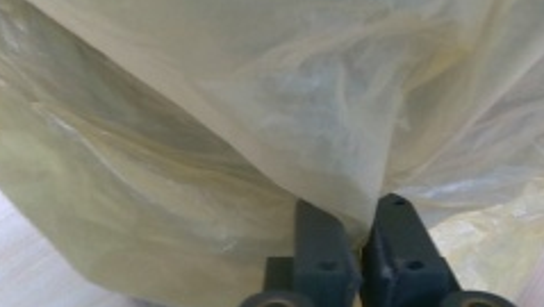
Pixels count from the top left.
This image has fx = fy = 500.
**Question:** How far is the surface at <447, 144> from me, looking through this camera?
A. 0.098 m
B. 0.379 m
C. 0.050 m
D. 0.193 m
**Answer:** A

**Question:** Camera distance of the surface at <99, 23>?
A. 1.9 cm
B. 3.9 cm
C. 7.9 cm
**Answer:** C

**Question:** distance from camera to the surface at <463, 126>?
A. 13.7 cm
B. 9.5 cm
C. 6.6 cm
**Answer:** B

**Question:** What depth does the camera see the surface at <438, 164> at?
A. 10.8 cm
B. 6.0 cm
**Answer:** A

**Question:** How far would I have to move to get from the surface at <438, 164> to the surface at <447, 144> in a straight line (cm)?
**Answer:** 1.1 cm

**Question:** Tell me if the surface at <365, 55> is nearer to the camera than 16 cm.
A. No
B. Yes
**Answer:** B

